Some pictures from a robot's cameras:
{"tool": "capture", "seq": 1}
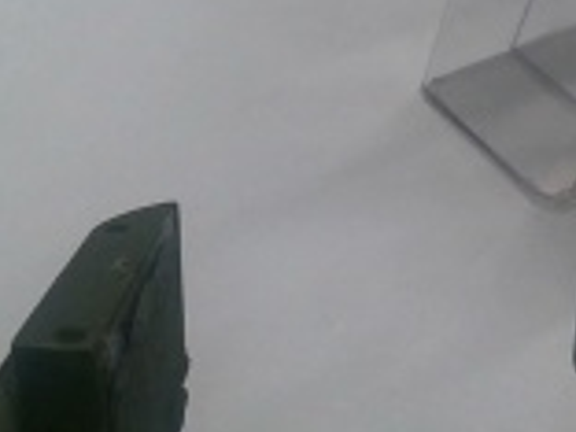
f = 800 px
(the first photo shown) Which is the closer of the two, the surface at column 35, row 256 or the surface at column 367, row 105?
the surface at column 35, row 256

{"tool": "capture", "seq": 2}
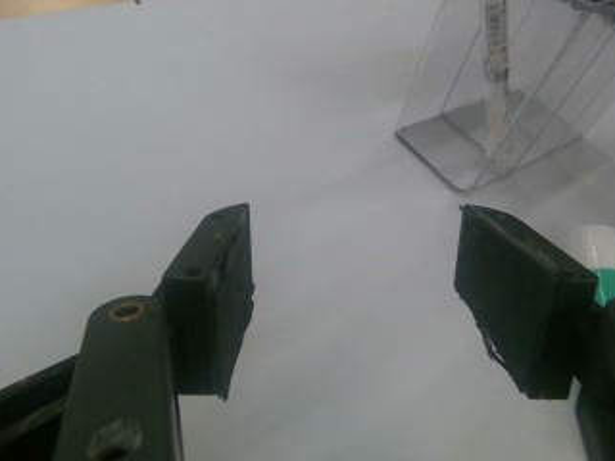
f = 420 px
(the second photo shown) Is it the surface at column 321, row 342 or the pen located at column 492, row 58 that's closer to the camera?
the surface at column 321, row 342

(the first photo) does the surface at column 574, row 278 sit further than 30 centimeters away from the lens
no

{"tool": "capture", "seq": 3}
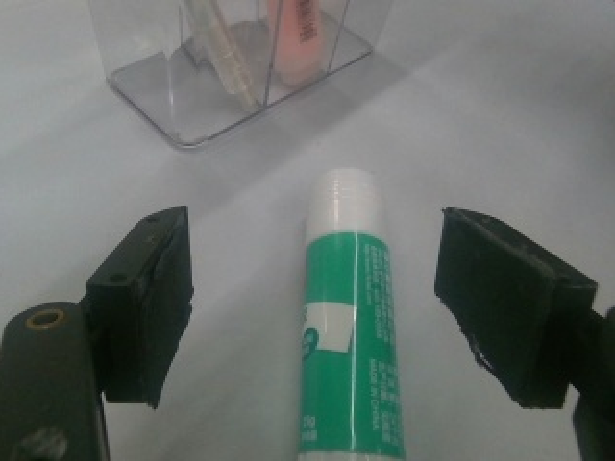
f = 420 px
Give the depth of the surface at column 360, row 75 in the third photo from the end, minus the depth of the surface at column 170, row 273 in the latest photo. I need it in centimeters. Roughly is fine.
17 centimeters

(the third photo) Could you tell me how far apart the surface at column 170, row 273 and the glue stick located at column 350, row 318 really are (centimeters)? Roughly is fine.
about 5 centimeters

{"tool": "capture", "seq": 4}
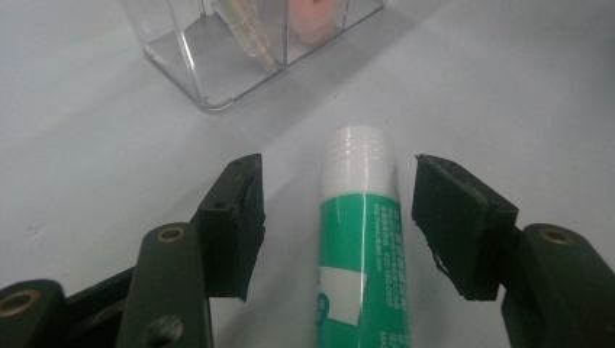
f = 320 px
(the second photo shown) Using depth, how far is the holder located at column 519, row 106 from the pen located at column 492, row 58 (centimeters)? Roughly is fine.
about 3 centimeters

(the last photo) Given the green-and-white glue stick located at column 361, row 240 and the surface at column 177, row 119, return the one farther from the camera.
the surface at column 177, row 119

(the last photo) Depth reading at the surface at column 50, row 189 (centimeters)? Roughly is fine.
about 11 centimeters

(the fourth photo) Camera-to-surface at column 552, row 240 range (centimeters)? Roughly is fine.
about 6 centimeters

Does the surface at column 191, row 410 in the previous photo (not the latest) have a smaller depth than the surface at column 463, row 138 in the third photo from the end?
yes

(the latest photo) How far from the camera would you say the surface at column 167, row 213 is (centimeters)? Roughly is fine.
about 11 centimeters

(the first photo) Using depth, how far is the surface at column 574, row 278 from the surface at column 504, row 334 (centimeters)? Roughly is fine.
about 3 centimeters

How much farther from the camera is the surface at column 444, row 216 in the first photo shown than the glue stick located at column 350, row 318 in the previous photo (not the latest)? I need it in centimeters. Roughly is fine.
11 centimeters

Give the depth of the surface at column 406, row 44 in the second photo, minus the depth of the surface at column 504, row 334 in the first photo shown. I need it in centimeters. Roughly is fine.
13 centimeters

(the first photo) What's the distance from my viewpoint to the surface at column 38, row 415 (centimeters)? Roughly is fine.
about 6 centimeters

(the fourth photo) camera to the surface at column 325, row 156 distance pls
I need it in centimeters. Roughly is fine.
about 11 centimeters

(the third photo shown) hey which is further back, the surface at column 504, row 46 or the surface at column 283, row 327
the surface at column 504, row 46

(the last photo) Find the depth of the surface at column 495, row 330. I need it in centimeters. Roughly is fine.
about 10 centimeters

